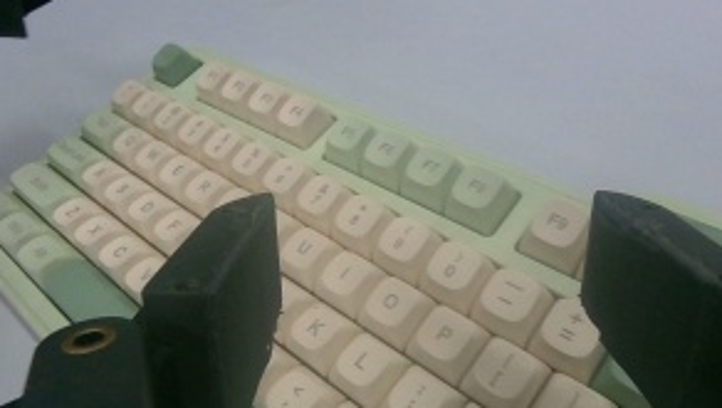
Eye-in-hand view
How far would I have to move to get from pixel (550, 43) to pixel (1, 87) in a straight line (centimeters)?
They're about 34.7 cm apart.
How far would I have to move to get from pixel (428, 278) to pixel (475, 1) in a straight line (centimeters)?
They're about 22.0 cm apart.
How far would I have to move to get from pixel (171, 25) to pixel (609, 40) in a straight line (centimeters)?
They're about 28.0 cm apart.
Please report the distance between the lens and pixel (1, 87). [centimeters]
Roughly 37.2 cm.
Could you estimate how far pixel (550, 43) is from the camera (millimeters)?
The depth is 277 mm.
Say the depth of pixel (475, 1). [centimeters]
Roughly 31.9 cm.
